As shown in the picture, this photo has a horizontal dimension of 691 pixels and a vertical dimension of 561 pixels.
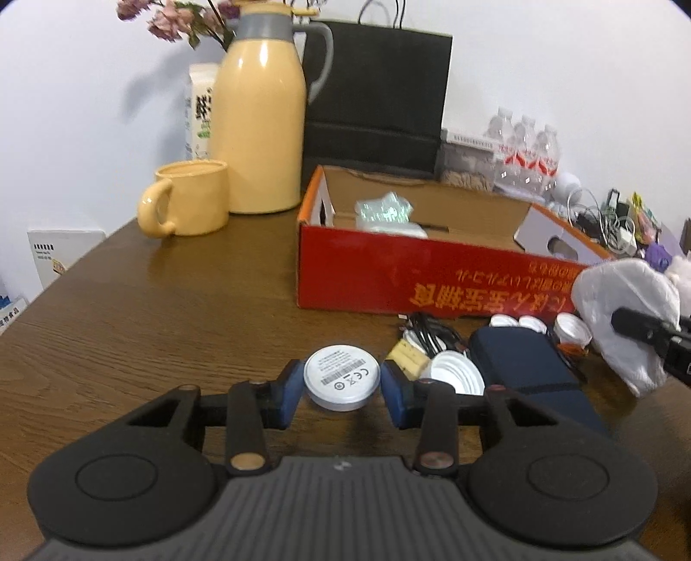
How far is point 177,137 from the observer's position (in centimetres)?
60.2

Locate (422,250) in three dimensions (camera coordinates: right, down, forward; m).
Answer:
(0.056, -0.027, 0.221)

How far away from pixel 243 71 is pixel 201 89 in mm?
124

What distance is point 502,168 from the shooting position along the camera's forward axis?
586mm

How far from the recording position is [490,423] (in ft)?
0.262

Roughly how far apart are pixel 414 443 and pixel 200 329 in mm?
166

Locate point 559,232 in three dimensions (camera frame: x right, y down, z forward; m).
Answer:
(0.290, -0.074, 0.357)

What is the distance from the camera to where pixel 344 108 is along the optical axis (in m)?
0.494

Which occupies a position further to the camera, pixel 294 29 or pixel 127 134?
pixel 127 134

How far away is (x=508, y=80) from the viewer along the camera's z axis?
1.726 ft

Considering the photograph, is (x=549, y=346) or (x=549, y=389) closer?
(x=549, y=389)

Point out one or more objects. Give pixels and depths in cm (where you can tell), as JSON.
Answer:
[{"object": "brown wooden tabletop", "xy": [151, 310], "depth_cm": 22.9}, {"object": "open red cardboard box", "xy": [432, 276], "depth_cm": 23.4}, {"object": "printed label", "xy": [342, 382], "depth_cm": 14.0}, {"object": "ribbed white screw lid", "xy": [454, 375]}, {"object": "dark blue fabric pouch", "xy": [527, 367], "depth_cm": 17.6}]

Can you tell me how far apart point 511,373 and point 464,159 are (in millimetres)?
451

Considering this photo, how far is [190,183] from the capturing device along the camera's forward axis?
0.323 m

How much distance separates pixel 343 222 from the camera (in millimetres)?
425

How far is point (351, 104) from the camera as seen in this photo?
490 mm

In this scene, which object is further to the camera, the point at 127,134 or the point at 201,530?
the point at 127,134

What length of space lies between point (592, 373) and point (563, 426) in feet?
0.713
